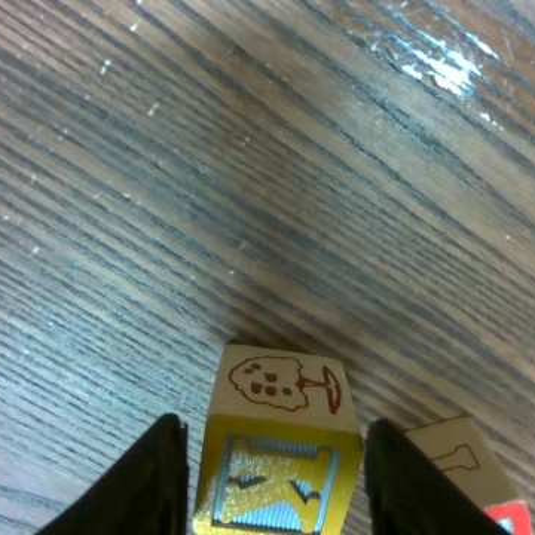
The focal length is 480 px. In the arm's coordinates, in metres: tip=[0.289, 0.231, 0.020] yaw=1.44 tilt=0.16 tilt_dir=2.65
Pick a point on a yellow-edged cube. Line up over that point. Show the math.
Yellow-edged cube: pixel (281, 459)
Going straight down, the gripper lands at: (287, 442)
Gap right in the picture ≈ -0.002 m
Gap up in the picture ≈ 0.000 m
Picture right, in the arm's axes = (cos(yaw), sin(yaw)) = (cos(1.44), sin(1.44)) = (0.130, 0.991)
Picture up, in the arm's axes = (-sin(yaw), cos(yaw)) = (-0.991, 0.130)
Move = gap right * picture right + gap up * picture up = -0.002 * (0.130, 0.991) + 0.000 * (-0.991, 0.130) = (0.000, -0.002) m
New position = tip + move = (0.289, 0.231) + (0.000, -0.002) = (0.289, 0.229) m
Distance to move = sqrt(0.000^2 + (-0.002)^2) = 0.002 m
Lined up to begin with (within 0.02 m)? 0.002 < 0.02, so yes
